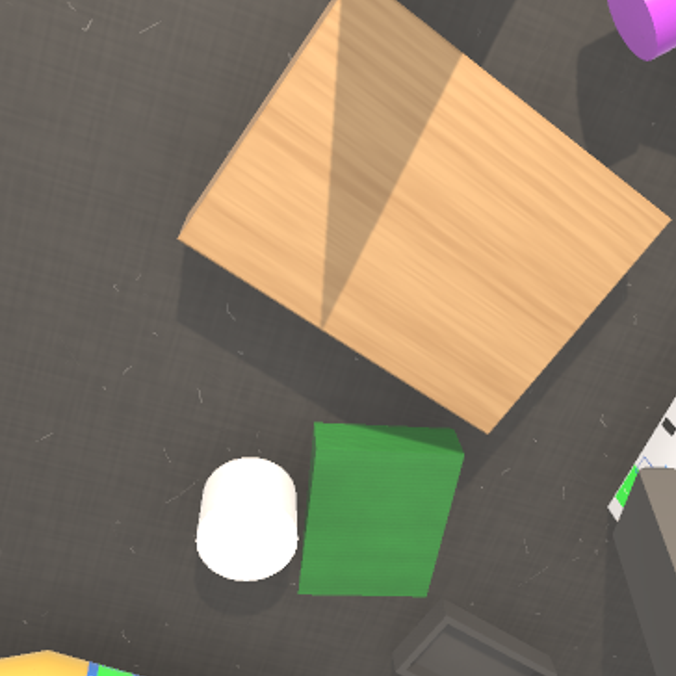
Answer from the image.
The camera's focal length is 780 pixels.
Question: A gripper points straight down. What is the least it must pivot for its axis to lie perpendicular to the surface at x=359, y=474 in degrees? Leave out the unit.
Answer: 13

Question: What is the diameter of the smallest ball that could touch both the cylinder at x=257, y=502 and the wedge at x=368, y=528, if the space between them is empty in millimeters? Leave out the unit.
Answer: 5

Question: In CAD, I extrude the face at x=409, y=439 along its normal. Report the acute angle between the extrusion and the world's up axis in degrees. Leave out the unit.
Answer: 90

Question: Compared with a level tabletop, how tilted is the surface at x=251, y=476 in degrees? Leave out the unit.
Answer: 90

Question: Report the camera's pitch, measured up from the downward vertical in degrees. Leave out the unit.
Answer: 24

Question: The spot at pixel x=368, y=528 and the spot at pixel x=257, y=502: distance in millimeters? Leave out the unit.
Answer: 57

